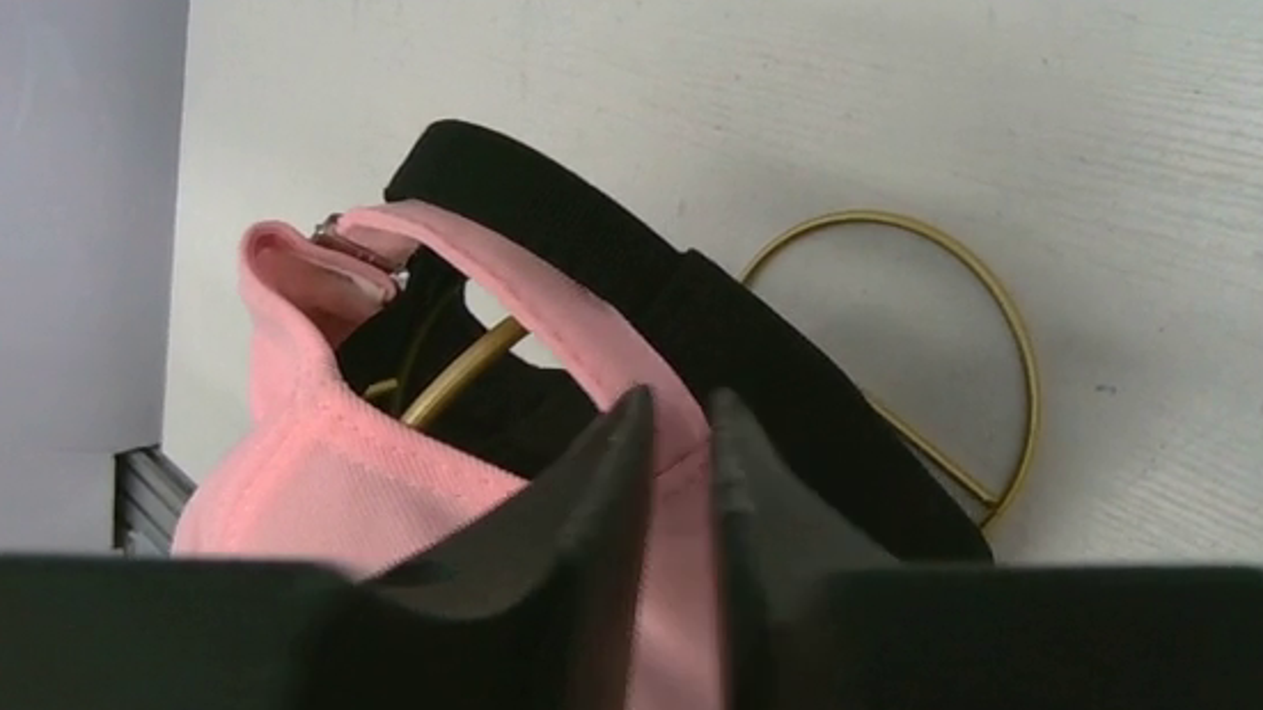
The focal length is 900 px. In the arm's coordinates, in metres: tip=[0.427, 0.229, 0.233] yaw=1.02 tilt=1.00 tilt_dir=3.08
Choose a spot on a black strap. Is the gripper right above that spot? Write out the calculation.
Black strap: pixel (714, 330)
Going straight down, the gripper lands at: (679, 408)
Gap right in the picture ≈ -0.010 m (measured parallel to the ground, though from here the point appears right of the landing spot)
Gap up in the picture ≈ 0.011 m
Picture right, in the arm's axes = (cos(yaw), sin(yaw)) = (cos(1.02), sin(1.02)) = (0.523, 0.852)
Picture up, in the arm's axes = (-sin(yaw), cos(yaw)) = (-0.852, 0.523)
Move = gap right × picture right + gap up × picture up = -0.010 × (0.523, 0.852) + 0.011 × (-0.852, 0.523) = (-0.015, -0.003) m
New position = tip + move = (0.427, 0.229) + (-0.015, -0.003) = (0.412, 0.226) m
Distance to move = √((-0.015)² + (-0.003)²) = 0.015 m
Lined up (within 0.02 m)? 0.015 < 0.02, so yes
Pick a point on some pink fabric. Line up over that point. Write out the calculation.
Pink fabric: pixel (333, 479)
Going straight down, the gripper lands at: (679, 408)
Gap right in the picture ≈ -0.048 m
Gap up in the picture ≈ -0.013 m
Picture right, in the arm's axes = (cos(yaw), sin(yaw)) = (cos(1.02), sin(1.02)) = (0.523, 0.852)
Picture up, in the arm's axes = (-sin(yaw), cos(yaw)) = (-0.852, 0.523)
Move = gap right × picture right + gap up × picture up = -0.048 × (0.523, 0.852) + (-0.013) × (-0.852, 0.523) = (-0.014, -0.048) m
New position = tip + move = (0.427, 0.229) + (-0.014, -0.048) = (0.413, 0.181) m
Distance to move = √((-0.014)² + (-0.048)²) = 0.050 m
Lined up before the move (within 0.02 m)? 0.050 ≥ 0.02, so no
